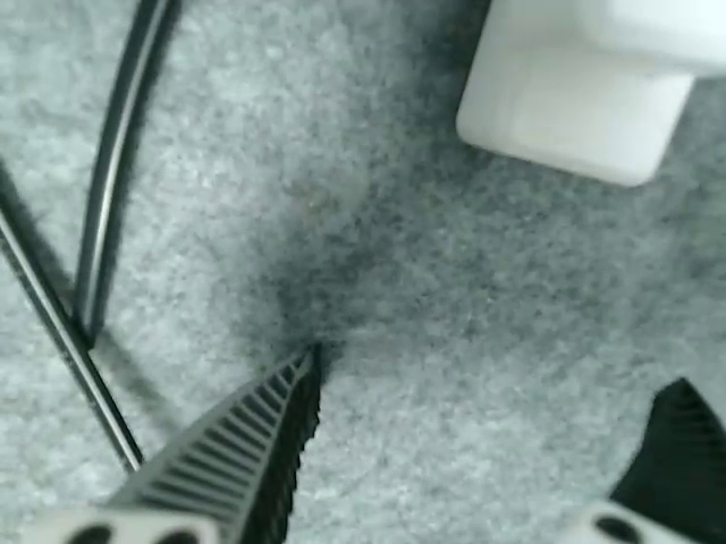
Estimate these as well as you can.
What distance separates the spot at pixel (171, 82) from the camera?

3.4in.

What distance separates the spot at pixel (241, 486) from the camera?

3.3in.

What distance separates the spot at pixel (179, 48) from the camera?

3.3in.

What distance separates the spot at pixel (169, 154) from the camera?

3.6in.

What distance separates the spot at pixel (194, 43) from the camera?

3.3in.

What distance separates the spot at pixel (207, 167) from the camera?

3.7in.

